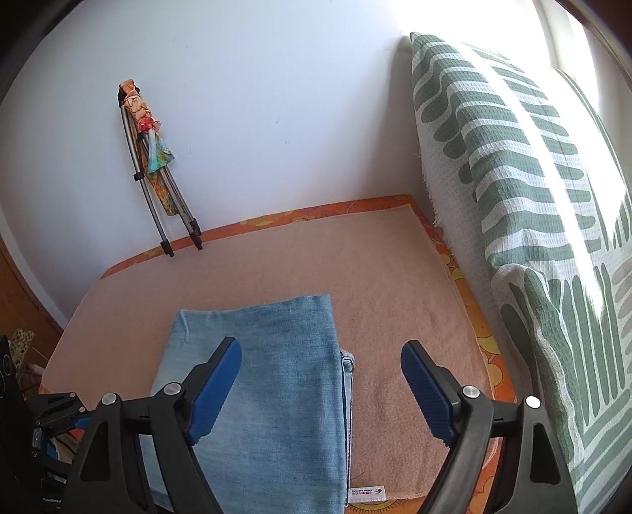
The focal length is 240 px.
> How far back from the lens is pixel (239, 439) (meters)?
about 0.187 meters
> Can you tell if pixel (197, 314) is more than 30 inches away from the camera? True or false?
false
